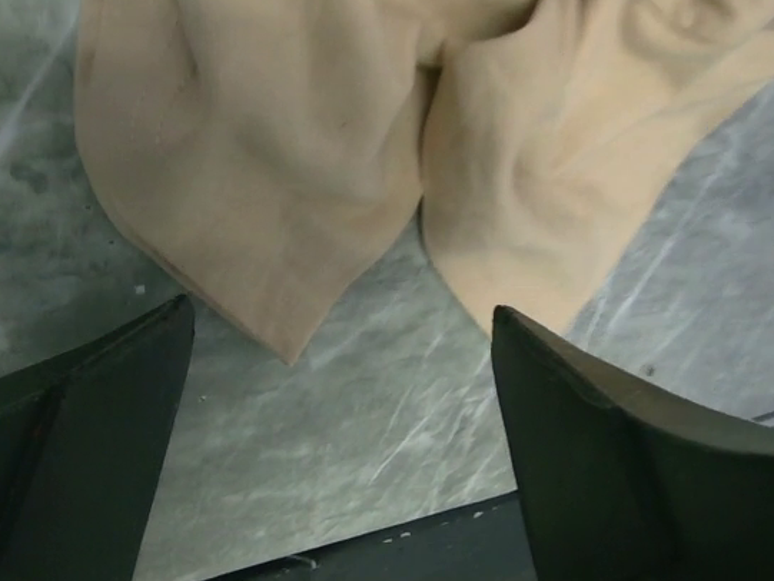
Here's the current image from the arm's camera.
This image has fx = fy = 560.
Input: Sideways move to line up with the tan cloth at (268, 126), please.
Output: Left by 1.8 cm
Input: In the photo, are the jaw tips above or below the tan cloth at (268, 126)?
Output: Below
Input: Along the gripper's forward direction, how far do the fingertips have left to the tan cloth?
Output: Approx. 3.1 cm
